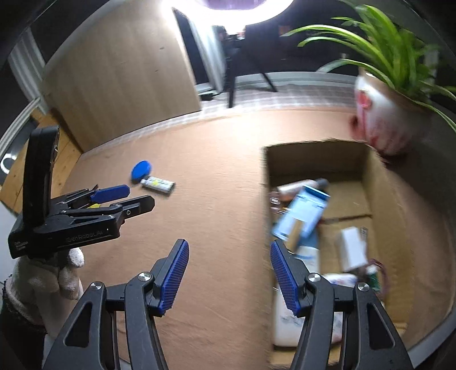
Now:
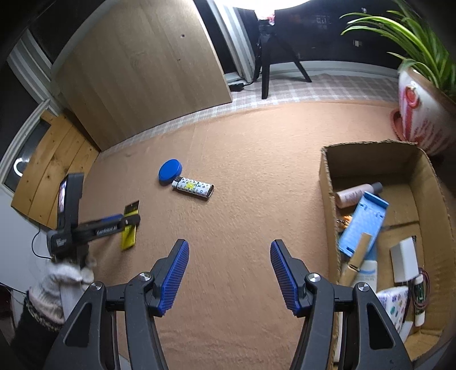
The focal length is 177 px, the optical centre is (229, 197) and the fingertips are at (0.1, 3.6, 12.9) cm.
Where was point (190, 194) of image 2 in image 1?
[155, 190]
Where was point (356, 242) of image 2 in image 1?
[291, 228]
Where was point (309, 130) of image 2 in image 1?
[264, 134]
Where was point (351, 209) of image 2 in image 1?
[290, 201]
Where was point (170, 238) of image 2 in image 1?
[134, 228]
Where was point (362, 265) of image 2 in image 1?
[297, 250]
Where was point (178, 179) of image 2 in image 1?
[146, 178]
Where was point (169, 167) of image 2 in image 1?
[140, 167]
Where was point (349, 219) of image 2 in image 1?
[286, 209]
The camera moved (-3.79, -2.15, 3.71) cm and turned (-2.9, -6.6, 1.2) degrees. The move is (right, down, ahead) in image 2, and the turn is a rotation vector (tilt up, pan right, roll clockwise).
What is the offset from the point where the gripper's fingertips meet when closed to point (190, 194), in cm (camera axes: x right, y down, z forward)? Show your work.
Same point in image 1: (155, 190)
Lens distortion: too large to triangulate
Depth by eye ≈ 29.2 cm
Right of the camera = (x − centre x) × depth ÷ focal length = (190 − 229) × 29.2 ÷ 177 = -6.4 cm
Down from the camera = (y − centre y) × depth ÷ focal length = (194 − 197) × 29.2 ÷ 177 = -0.5 cm
From the fingertips = (right, down, depth) − fingertips = (-6.4, -0.5, 29.2) − (0.1, 3.6, 12.9) = (-6.5, -4.1, 16.3) cm
Between the fingers? no
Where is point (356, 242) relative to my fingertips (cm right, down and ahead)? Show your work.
Same point in image 1: (291, 228)
Lens distortion: too large to triangulate
Depth by eye ≈ 14.1 cm
Right of the camera ≈ 13.0 cm
Down from the camera ≈ 4.6 cm
From the fingertips = (right, down, depth) − fingertips = (13.0, 4.6, 14.1) − (0.1, 3.6, 12.9) = (12.9, 1.0, 1.2) cm
Between the fingers? no
